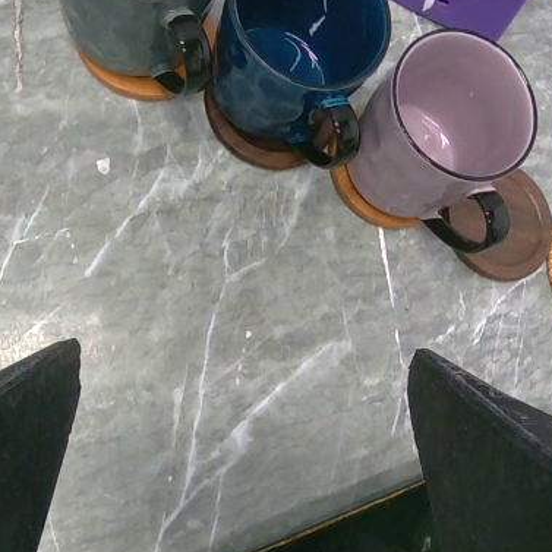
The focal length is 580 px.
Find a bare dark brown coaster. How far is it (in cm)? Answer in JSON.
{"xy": [510, 261], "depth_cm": 40.5}
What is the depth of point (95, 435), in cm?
32.0
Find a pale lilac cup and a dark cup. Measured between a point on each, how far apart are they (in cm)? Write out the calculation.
Pale lilac cup: at (448, 125), depth: about 38.7 cm
Dark cup: at (305, 27), depth: about 36.4 cm
Offset across the image: about 11.3 cm
Depth offset = 38.7 - 36.4 = 2.3 cm
Total distance = sqrt(offset across the image^2 + depth offset^2) = sqrt(11.3^2 + 2.3^2) = 11.5 cm
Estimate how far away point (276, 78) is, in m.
0.293
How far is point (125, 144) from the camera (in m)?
0.353
